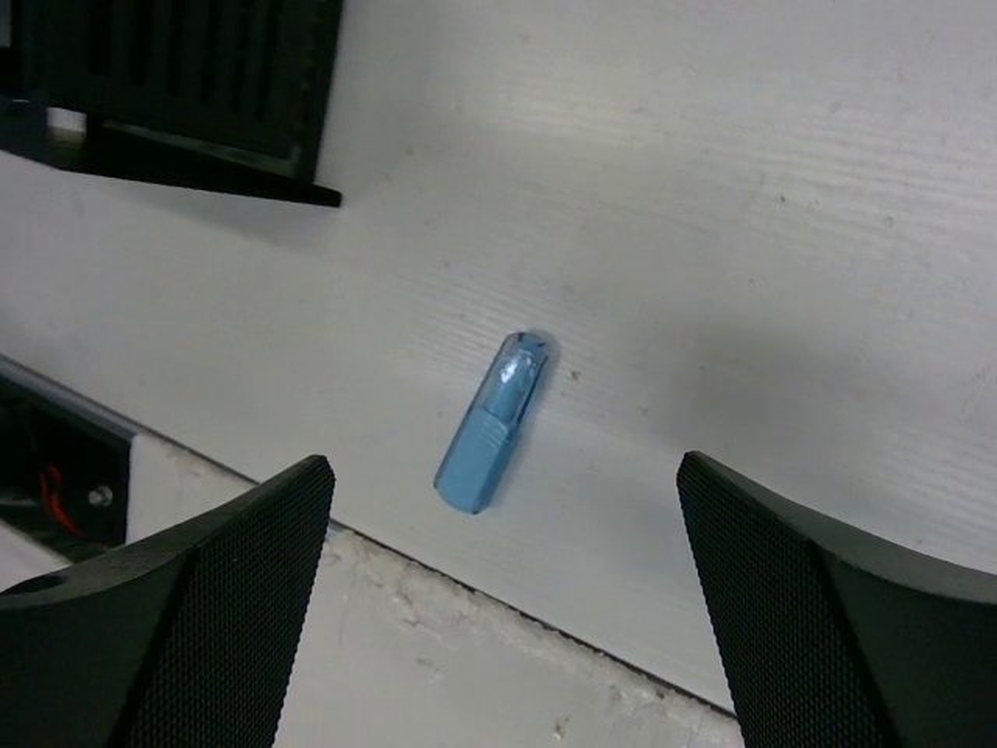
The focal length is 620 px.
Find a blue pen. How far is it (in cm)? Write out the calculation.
Position in the image: (469, 476)
Edges: (453, 507), (539, 335)
Size in the image = √((539 − 453)² + (507 − 335)²) = 192 px
True size ≈ 8.5 cm
Distance = focal length × true size / size in the image = 620 × 8.5 / 192 = 27.4 cm
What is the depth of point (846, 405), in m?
0.217
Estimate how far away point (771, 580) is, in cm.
9.9
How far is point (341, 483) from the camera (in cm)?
31.4
